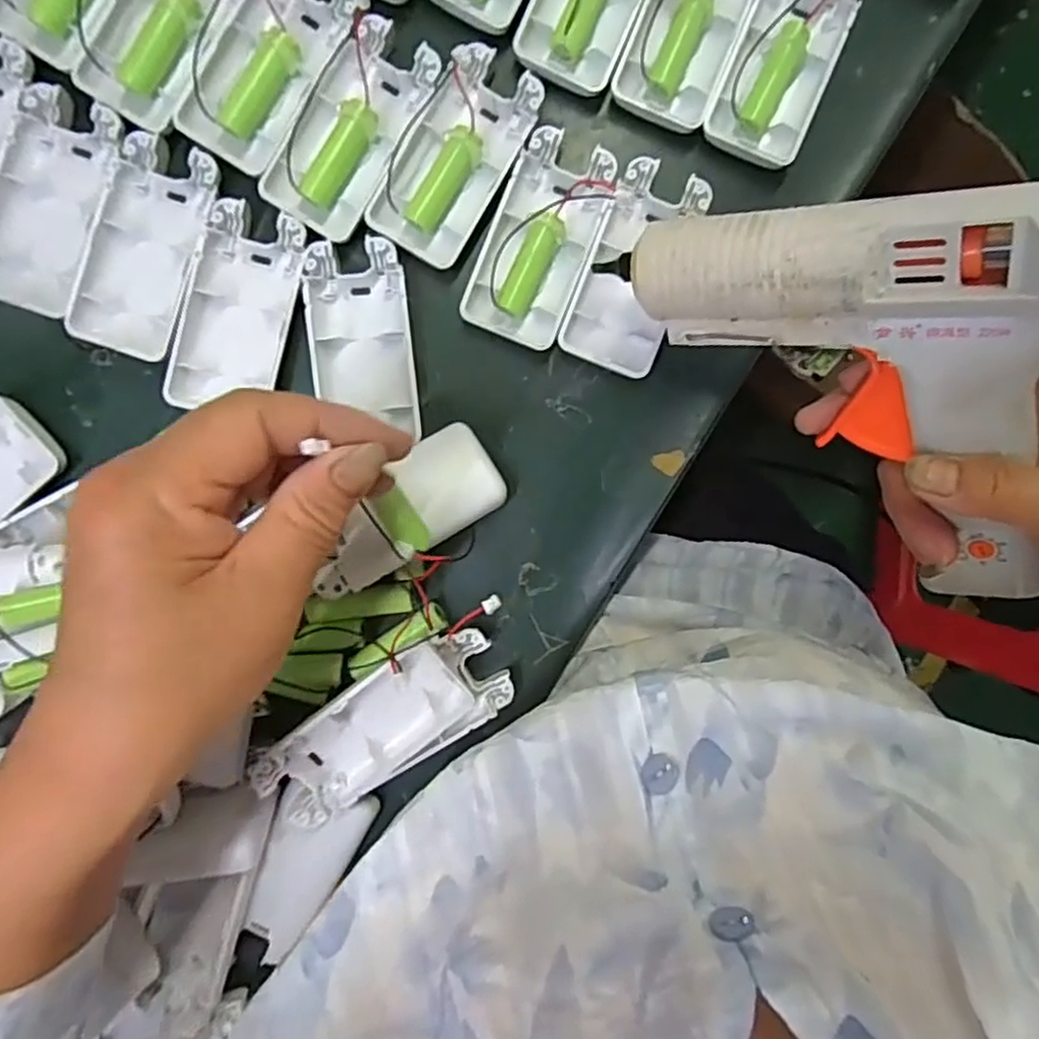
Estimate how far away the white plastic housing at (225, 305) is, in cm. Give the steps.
Edges: (240, 199), (187, 411)
True span ≈ 10.0 cm
Span in pixels = sqrt((240 - 187)^2 + (411 - 199)^2) = 219 px
Focal length ≈ 700 px
Depth = focal length * true span / span in pixels = 700 * 10.0 / 219 = 32.0 cm
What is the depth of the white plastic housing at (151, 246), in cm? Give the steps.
Edges: (193, 148), (127, 356)
True span ≈ 10.1 cm
Span in pixels = sqrt((193 - 127)^2 + (356 - 148)^2) = 218 px
Depth = focal length * true span / span in pixels = 700 * 10.1 / 218 = 32.4 cm
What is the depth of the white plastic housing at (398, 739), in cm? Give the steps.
Edges: (253, 789), (489, 645)
True span ≈ 12.7 cm
Span in pixels = sqrt((489 - 253)^2 + (789 - 645)^2) = 276 px
Depth = focal length * true span / span in pixels = 700 * 12.7 / 276 = 32.2 cm
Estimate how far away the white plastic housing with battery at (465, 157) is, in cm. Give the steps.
Edges: (494, 51), (387, 238)
True span ≈ 9.9 cm
Span in pixels = sqrt((494 - 387)^2 + (238 - 51)^2) = 215 px
Depth = focal length * true span / span in pixels = 700 * 9.9 / 215 = 32.2 cm
